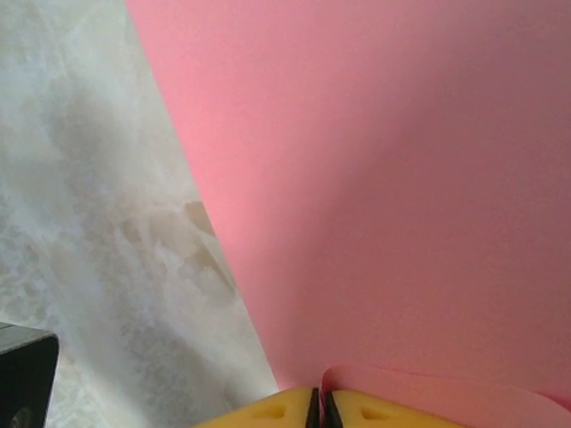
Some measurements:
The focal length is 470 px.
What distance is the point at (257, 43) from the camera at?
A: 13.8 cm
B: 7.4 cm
B: 7.4 cm

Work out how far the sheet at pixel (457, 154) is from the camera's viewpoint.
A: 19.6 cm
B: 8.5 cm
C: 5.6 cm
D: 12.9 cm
C: 5.6 cm

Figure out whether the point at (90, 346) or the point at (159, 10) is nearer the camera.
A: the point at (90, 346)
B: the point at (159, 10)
B: the point at (159, 10)

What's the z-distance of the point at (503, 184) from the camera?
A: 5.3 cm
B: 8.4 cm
A: 5.3 cm

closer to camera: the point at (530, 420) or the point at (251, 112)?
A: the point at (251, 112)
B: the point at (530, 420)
B: the point at (530, 420)

